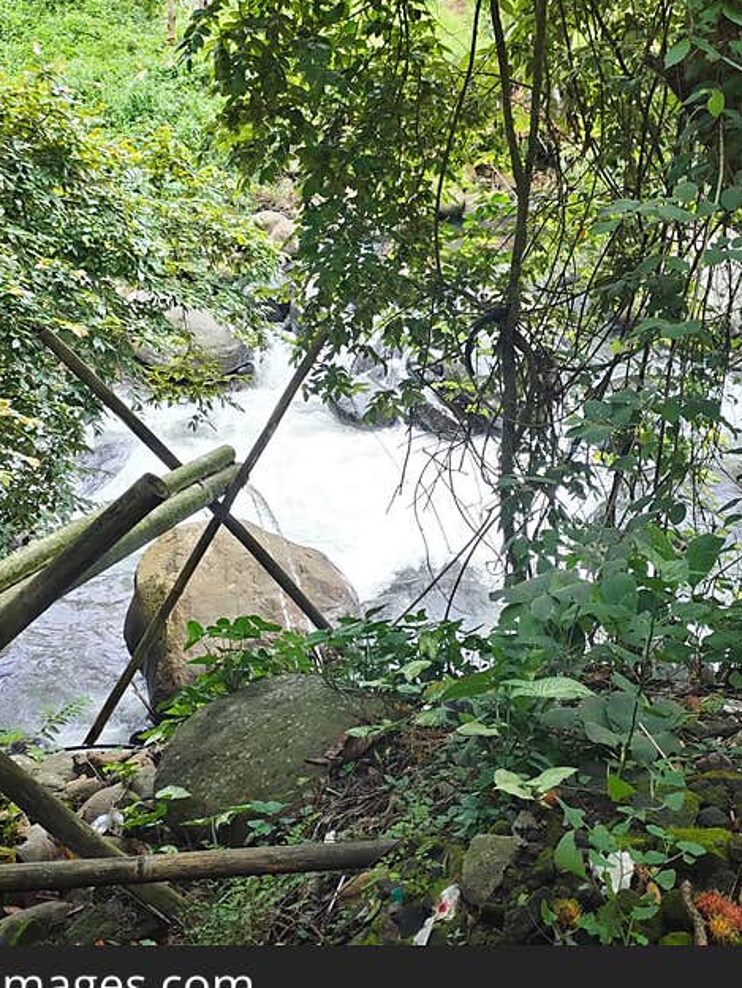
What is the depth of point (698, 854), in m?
1.469
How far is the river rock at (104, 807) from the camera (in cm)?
321.5
